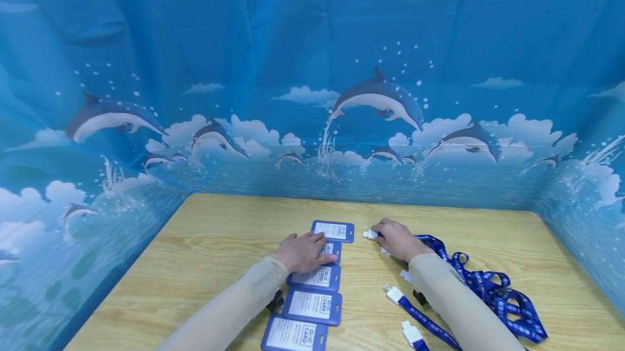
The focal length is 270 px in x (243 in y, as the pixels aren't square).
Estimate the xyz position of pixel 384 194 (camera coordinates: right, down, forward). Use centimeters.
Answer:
(20.1, 6.0, 73.2)

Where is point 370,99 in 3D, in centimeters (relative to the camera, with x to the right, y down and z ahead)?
(11.6, -17.0, 52.5)

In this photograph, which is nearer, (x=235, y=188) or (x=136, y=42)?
(x=136, y=42)

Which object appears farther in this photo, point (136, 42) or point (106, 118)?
point (106, 118)

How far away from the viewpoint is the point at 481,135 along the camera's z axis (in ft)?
1.831

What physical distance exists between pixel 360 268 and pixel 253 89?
488 millimetres

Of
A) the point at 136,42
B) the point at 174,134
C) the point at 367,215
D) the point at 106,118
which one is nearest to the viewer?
the point at 136,42

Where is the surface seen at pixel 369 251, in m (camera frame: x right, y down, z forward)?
(0.135, 0.200, 0.630)

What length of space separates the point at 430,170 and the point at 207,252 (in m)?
0.575

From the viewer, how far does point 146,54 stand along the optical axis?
0.505 meters

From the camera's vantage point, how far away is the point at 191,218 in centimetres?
73.0

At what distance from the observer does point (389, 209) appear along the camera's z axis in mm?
750

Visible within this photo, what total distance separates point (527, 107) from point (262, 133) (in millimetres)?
546

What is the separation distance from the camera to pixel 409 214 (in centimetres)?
72.9

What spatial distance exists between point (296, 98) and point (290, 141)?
4.69 inches

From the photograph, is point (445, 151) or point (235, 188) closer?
point (445, 151)

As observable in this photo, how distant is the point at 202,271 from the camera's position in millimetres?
595

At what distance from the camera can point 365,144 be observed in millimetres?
605

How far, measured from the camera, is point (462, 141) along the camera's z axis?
57.3 cm

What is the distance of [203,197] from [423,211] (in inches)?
25.33

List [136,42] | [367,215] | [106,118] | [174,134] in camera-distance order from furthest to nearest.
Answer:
[367,215] > [174,134] > [106,118] > [136,42]

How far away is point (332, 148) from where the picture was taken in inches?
24.68

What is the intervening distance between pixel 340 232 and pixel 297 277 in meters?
0.167
